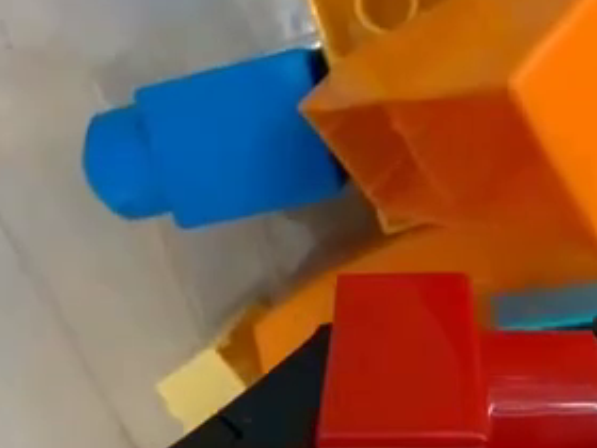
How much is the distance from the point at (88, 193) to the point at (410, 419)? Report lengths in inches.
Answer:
6in
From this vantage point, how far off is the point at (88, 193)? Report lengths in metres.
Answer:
0.20m
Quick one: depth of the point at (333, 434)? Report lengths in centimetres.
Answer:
7cm
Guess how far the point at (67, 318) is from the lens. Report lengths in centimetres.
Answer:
21cm
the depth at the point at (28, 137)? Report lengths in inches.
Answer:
8in
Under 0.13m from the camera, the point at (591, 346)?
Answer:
Yes
